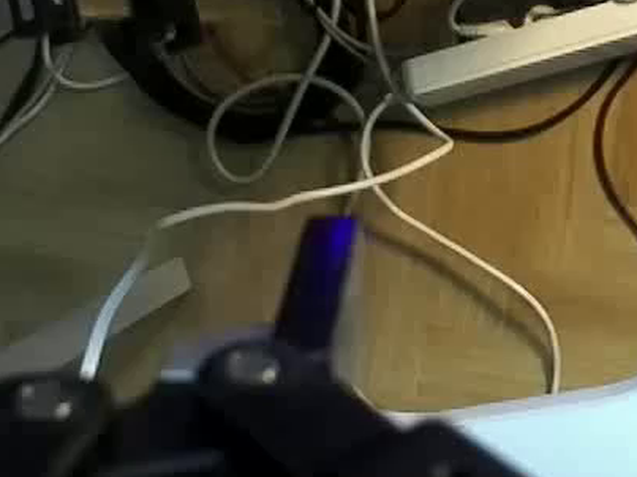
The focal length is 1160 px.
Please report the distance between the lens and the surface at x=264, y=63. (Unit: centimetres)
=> It's about 136.1 centimetres away.
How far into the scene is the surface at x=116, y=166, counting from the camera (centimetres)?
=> It's about 146.5 centimetres away.
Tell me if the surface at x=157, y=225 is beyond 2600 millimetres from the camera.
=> Nope
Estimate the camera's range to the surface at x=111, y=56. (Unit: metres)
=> Its depth is about 1.431 metres.
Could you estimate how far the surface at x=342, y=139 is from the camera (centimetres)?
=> About 134.6 centimetres from the camera.
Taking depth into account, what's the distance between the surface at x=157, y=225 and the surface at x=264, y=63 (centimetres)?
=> I get 24.5 centimetres.
